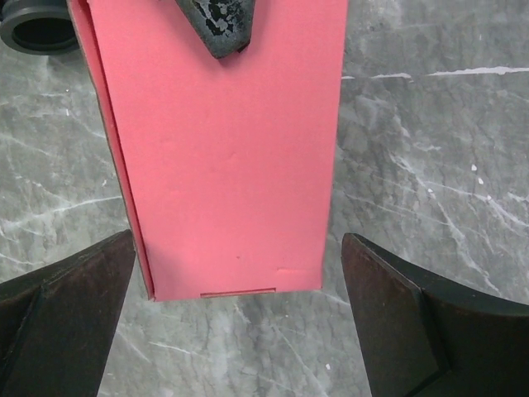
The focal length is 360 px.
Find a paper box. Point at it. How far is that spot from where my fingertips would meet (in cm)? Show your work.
Where the fingertips would meet: at (238, 242), depth ~ 14.9 cm
Paper box: at (220, 126), depth ~ 12.6 cm
Forward = object depth - fingertip depth = 12.6 - 14.9 = -2.3 cm
Right of the fingertips ~ -0.5 cm
Down from the fingertips ~ -4.3 cm
Distance = sqrt(forward**2 + right**2 + down**2) = sqrt((-2.3)**2 + (-0.5)**2 + (-4.3)**2) = 4.9 cm
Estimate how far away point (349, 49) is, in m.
0.26
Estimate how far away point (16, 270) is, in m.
0.27
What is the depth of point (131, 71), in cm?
11.5
